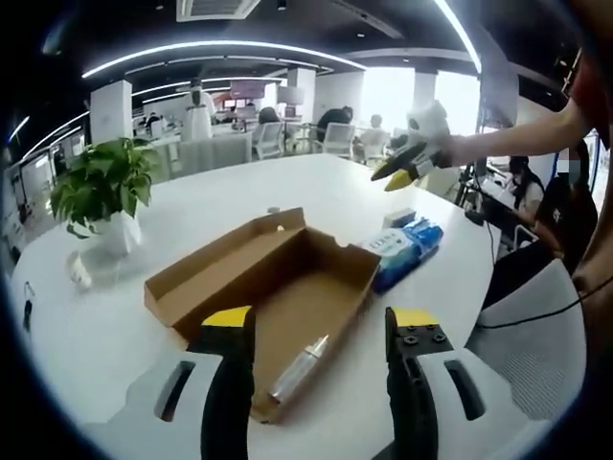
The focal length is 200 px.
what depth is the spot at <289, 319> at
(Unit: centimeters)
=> 29.9 cm.
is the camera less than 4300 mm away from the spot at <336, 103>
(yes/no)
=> No.
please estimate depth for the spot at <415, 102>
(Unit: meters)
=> 3.951 m.
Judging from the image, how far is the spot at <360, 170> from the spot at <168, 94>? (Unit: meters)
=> 6.638 m.
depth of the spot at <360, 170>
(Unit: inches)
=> 42.1 in.
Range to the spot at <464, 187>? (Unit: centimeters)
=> 87.9 cm.
